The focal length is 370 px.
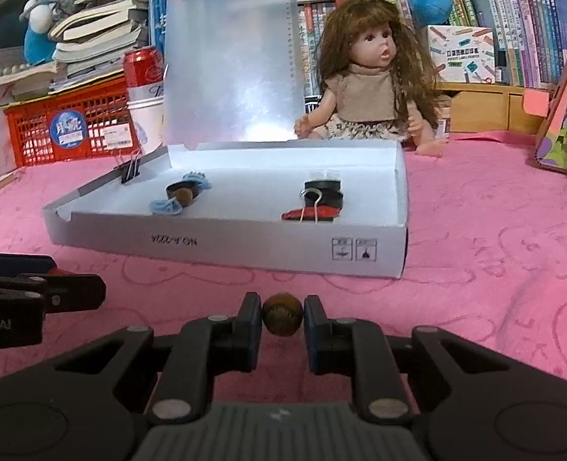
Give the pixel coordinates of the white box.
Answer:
(236, 240)

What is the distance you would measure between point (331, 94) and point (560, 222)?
36.9 centimetres

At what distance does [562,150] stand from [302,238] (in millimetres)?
380

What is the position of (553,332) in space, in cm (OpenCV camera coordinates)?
(14.4, 5.6, 15.4)

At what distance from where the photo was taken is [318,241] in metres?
0.219

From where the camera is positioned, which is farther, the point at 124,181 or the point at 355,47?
the point at 355,47

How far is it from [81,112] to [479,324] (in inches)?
28.48

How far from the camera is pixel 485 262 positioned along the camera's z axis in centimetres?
22.5

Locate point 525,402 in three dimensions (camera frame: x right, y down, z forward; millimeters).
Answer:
(44, 32, 52)

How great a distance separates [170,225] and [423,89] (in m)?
0.408

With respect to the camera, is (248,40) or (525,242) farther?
(248,40)

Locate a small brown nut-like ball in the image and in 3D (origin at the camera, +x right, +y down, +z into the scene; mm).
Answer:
[282,319], at (0, 33, 135)

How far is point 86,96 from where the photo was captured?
599mm

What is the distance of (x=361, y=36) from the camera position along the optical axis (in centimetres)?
44.2

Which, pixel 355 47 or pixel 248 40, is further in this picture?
pixel 248 40

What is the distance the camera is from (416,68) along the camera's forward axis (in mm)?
469

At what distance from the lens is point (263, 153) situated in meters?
0.443

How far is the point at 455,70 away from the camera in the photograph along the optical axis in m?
0.522

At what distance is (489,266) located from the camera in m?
0.220
